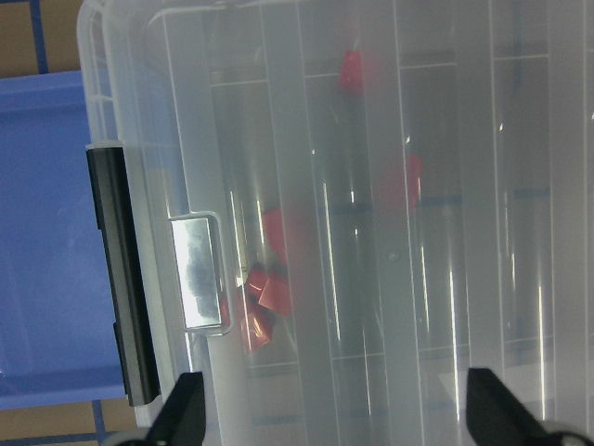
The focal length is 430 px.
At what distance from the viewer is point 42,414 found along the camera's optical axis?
1.579 ft

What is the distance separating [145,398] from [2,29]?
388 mm

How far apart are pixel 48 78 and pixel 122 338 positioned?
27.4 cm

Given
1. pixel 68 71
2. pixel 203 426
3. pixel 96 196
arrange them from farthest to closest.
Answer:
pixel 68 71 → pixel 96 196 → pixel 203 426

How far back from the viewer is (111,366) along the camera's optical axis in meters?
0.473

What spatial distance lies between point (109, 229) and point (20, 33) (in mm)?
287

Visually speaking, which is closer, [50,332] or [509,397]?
[509,397]

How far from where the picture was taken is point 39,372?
0.472m

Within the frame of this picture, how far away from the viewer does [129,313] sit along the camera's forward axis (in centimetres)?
28.6

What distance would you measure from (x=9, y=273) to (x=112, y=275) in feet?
0.839

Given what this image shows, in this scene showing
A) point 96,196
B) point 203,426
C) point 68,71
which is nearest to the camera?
point 203,426

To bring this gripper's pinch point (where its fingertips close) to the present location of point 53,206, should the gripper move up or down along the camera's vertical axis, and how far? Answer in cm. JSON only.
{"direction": "up", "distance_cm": 7.6}

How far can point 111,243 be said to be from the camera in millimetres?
278

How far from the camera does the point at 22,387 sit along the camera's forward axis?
46.2cm

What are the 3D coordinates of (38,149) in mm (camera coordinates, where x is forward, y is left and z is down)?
(439, 267, -77)

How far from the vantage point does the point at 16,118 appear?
434 mm

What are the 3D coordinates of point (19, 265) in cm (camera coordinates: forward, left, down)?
(45.5, 29.6, 4.3)

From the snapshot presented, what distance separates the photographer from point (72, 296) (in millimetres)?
461

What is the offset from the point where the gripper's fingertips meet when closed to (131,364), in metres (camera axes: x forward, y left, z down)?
(0.130, 0.126, 0.037)

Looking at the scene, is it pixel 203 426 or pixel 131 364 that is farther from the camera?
pixel 131 364

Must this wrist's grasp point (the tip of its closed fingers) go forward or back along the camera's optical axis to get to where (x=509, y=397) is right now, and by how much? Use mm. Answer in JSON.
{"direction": "back", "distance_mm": 37}

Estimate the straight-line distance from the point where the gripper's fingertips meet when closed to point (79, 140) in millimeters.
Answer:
393

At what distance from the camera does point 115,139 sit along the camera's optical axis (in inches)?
11.01

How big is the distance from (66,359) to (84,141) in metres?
0.237

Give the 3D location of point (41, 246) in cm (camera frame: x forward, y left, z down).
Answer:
(45.3, 27.2, 2.3)
